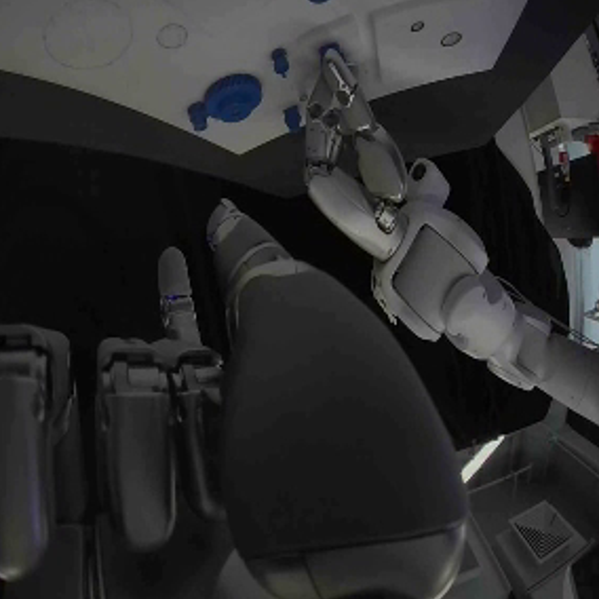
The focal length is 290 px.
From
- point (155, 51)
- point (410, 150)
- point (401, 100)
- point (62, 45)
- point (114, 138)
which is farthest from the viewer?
point (410, 150)

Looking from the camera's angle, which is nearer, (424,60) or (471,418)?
(424,60)

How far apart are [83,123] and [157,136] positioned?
0.100m

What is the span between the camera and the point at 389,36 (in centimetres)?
22.1

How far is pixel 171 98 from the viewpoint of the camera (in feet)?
0.771

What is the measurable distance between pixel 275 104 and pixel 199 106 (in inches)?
3.90

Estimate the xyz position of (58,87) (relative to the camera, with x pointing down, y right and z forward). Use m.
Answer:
(-0.145, -0.187, 0.148)

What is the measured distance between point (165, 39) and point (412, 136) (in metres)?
0.502

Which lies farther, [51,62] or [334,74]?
[334,74]

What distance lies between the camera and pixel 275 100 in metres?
0.306

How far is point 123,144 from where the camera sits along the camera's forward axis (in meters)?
0.281

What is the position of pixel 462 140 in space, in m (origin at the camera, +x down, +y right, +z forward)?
(-0.295, 0.396, 0.585)

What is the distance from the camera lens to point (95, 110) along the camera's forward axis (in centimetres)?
20.1

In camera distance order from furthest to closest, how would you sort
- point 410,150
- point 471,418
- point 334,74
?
point 471,418
point 410,150
point 334,74

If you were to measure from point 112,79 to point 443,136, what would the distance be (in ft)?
2.016

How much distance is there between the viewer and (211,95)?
243mm

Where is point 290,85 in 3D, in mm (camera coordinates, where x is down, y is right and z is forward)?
(-191, -3, 283)

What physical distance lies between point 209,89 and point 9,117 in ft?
0.643

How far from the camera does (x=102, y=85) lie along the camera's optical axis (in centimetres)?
17.3

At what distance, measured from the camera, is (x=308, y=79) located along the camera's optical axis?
279 mm

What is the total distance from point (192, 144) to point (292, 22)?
0.221 meters

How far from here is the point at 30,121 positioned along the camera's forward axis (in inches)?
6.33

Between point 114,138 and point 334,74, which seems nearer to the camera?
point 334,74
